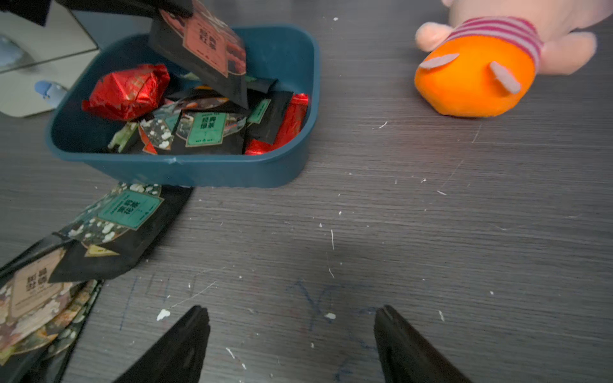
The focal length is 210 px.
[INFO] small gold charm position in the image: Not found.
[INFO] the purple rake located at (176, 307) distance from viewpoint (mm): No purple rake visible.
